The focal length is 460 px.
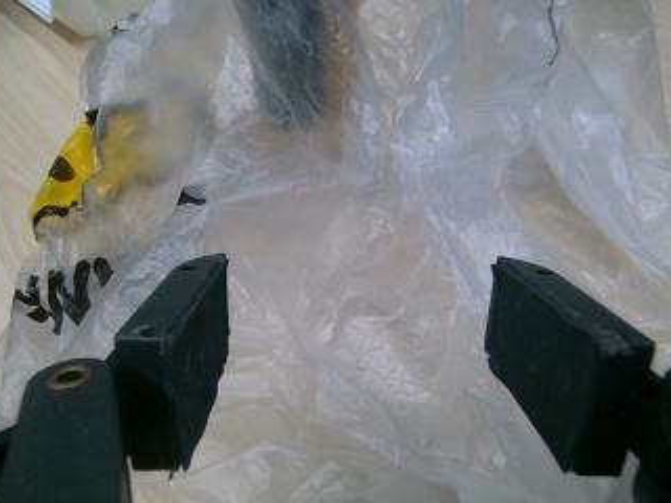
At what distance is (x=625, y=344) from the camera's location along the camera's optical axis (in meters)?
0.065

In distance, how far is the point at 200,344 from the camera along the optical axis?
0.079 metres

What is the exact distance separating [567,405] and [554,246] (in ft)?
0.507

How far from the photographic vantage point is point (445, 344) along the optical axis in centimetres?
17.7

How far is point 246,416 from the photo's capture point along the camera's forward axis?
0.161 metres

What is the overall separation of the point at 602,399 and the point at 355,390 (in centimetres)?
10.5

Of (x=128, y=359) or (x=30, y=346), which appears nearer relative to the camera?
(x=128, y=359)

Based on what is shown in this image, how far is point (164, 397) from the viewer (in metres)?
0.067

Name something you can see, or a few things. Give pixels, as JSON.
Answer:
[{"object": "bag", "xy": [372, 229]}]

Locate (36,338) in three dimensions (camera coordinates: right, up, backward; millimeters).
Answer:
(-103, -30, -151)

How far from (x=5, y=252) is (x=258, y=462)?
0.548ft

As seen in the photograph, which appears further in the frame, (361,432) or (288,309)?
(288,309)

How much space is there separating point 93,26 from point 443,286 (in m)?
0.336

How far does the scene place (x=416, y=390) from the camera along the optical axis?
0.166 meters

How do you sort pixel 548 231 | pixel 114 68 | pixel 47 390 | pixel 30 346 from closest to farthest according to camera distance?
pixel 47 390, pixel 30 346, pixel 114 68, pixel 548 231

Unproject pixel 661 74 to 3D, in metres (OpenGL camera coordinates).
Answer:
(0.211, 0.115, -0.304)

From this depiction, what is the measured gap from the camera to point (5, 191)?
0.244m

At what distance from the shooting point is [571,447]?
0.072 meters
